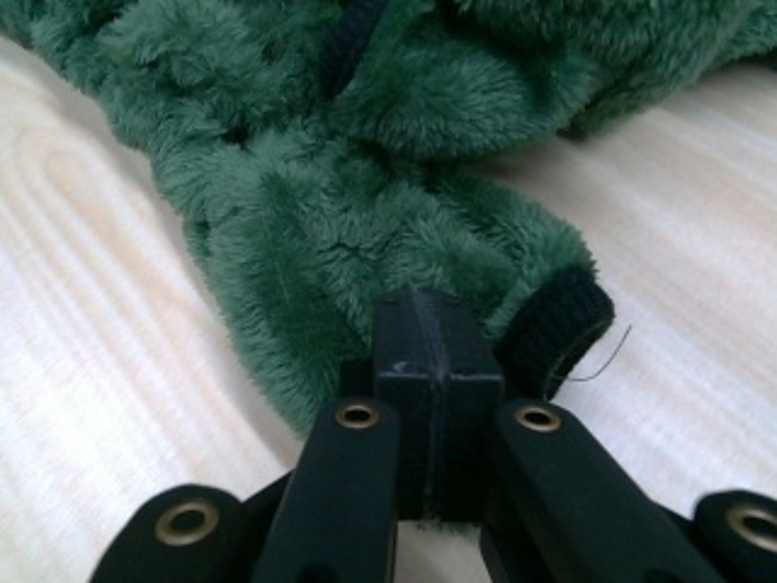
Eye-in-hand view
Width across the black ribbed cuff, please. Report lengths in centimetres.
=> Roughly 1.2 centimetres.
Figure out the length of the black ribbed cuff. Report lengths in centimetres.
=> Roughly 2.1 centimetres.
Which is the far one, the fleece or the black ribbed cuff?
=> The fleece.
